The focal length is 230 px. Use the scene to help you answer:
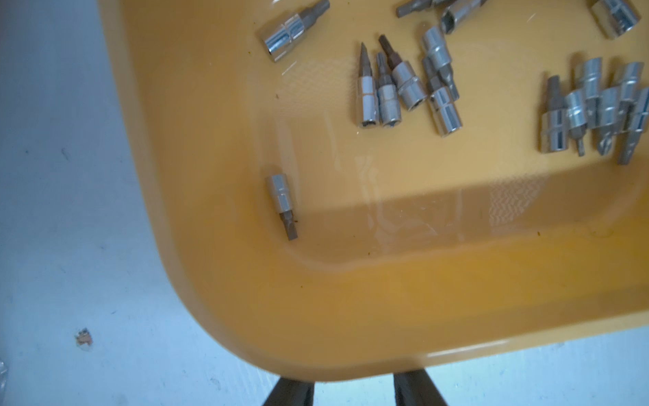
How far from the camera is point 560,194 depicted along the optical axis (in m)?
0.135

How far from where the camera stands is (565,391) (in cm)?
14.9

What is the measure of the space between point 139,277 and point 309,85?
0.138m

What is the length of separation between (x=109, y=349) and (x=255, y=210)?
118mm

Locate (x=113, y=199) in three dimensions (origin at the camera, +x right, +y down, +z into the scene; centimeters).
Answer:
(-11.3, -0.1, 12.9)

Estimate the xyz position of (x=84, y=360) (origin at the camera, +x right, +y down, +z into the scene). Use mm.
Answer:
(-140, 86, 138)

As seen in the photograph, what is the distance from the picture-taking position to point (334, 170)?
13.2 centimetres

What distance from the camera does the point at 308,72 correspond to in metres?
0.127

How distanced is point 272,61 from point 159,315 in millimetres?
149

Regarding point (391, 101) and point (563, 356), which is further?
point (563, 356)

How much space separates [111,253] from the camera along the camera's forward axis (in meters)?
0.132

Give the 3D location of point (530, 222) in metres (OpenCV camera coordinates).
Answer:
(0.126, 0.011, 0.135)

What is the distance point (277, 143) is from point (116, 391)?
0.168 metres

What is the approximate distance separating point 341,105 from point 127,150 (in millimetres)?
116

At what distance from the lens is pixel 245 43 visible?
0.124 meters

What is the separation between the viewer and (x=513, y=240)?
0.134 metres

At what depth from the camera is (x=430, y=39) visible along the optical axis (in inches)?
4.84

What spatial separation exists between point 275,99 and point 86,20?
9.6 cm

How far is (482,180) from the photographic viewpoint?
0.441 feet

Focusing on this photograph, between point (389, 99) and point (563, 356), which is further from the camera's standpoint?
point (563, 356)
